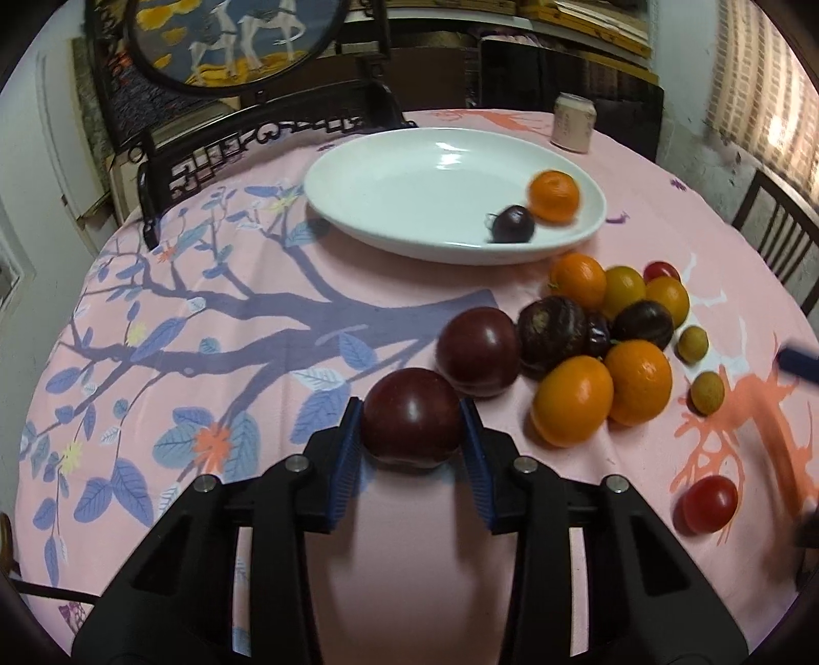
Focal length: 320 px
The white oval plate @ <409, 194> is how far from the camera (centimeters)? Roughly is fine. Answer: The camera is 26 cm from the white oval plate @ <409, 194>.
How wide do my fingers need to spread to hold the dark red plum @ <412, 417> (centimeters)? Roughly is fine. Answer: Something like 4 cm.
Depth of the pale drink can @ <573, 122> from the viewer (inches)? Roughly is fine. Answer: Somewhere near 14 in.
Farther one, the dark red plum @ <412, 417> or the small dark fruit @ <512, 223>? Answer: The small dark fruit sits farther back.
